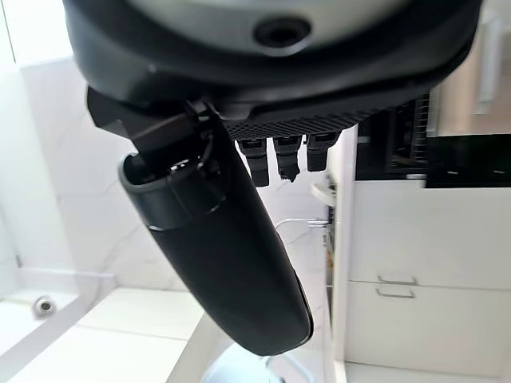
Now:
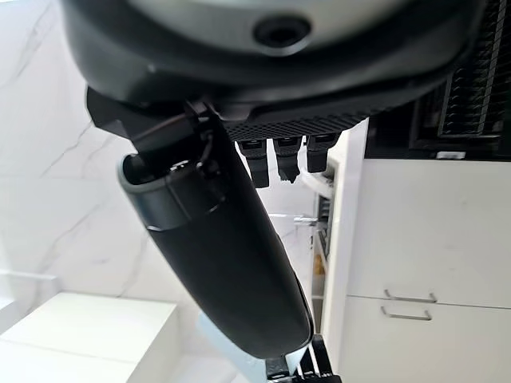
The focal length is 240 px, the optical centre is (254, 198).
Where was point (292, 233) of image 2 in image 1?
[307, 234]
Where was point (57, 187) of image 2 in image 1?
[117, 202]
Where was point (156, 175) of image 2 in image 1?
on the gripper
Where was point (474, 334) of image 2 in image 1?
[450, 309]
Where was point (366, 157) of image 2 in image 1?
[355, 178]
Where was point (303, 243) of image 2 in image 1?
[316, 242]
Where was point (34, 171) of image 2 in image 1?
[98, 191]
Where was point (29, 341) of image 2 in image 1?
[101, 325]
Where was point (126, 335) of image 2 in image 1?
[176, 319]
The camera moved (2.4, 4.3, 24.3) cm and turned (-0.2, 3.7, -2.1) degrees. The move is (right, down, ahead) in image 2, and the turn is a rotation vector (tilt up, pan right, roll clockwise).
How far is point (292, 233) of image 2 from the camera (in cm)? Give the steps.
In image 1: (307, 234)
Lens distortion: small
Without the rotation = (307, 234) rotated by (0.2, -3.7, 2.1) degrees = (290, 234)
Shift in x = 290 - 292 = -2 px, too small to triangulate
Depth by eye ≈ 116.6 cm
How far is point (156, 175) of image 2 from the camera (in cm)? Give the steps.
In image 1: it moves with the camera, so can't triangulate
Depth by eye ≈ 6.6 cm
